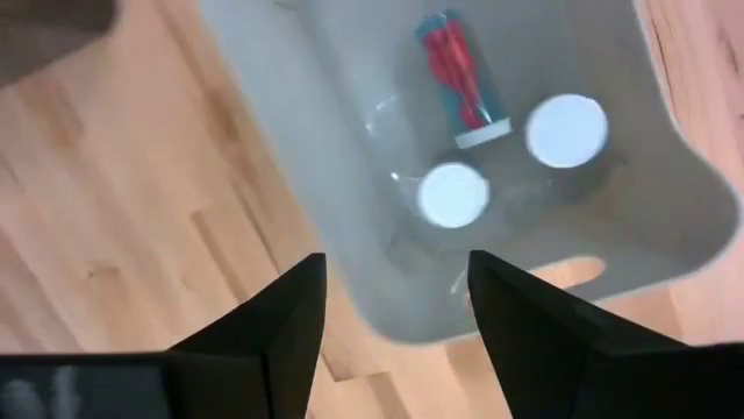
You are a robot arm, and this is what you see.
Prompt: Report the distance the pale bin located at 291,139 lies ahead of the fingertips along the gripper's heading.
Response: 64 millimeters.

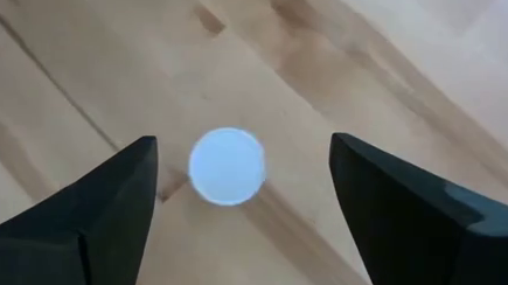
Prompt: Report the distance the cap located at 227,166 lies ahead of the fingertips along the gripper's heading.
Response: 16 millimeters.

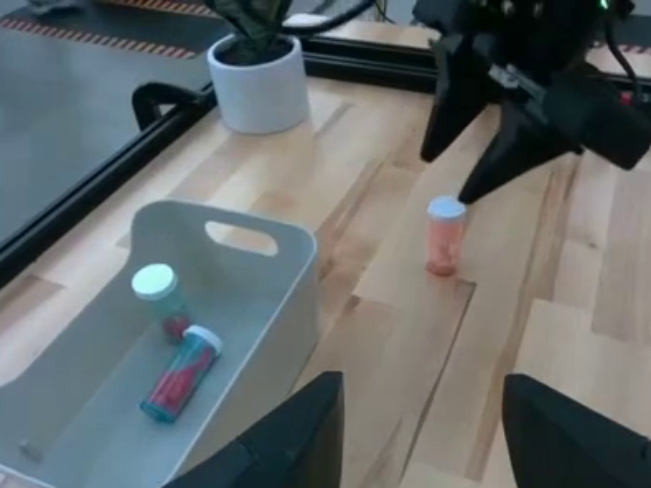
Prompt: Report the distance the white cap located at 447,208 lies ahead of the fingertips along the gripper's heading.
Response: 284 millimeters.

